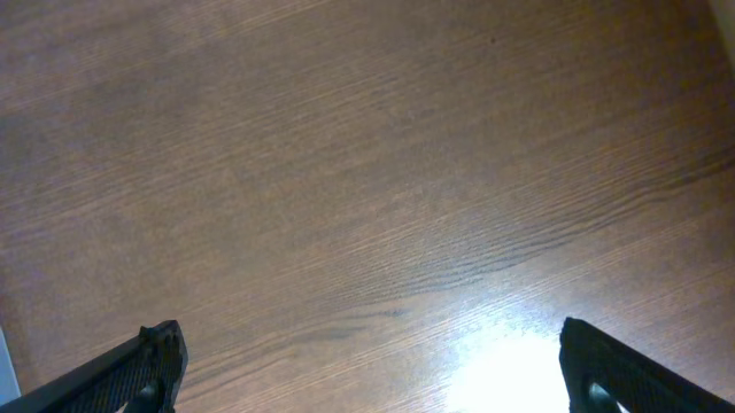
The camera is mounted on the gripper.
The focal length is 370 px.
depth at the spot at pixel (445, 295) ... 32.5 cm
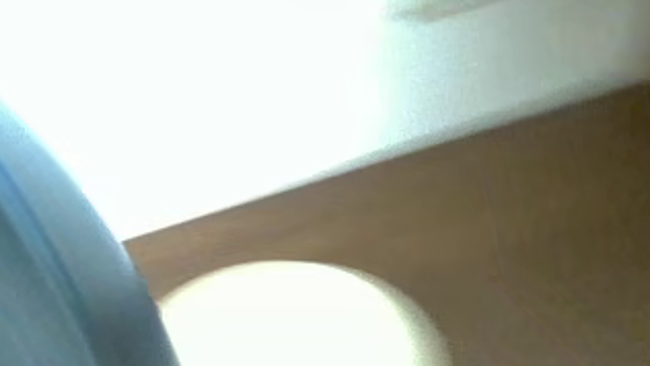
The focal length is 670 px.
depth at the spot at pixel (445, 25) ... 59.2 cm
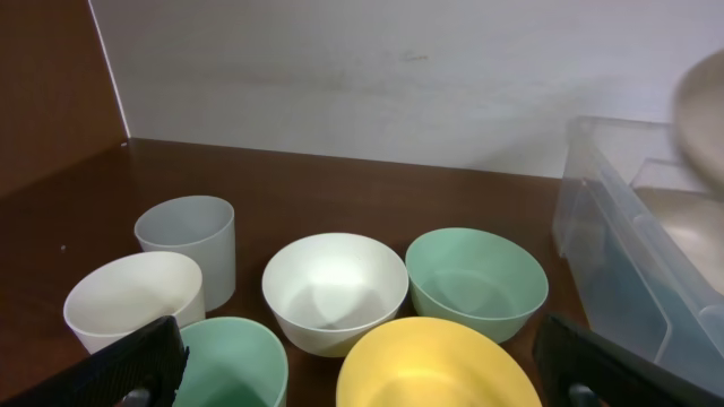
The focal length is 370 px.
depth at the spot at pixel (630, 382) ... 6.3 cm
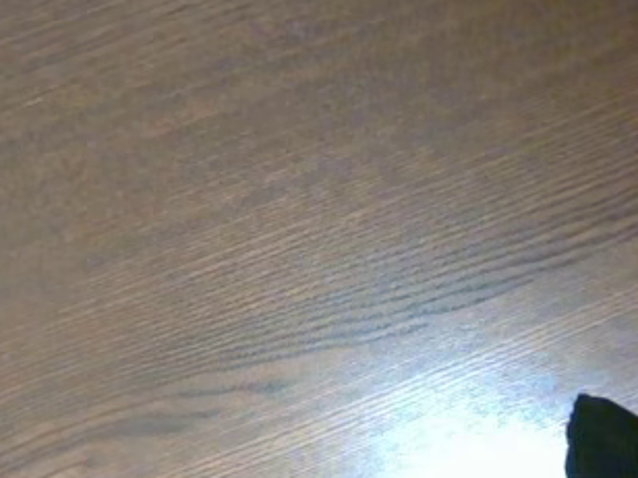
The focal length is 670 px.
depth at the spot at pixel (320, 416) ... 33.4 cm
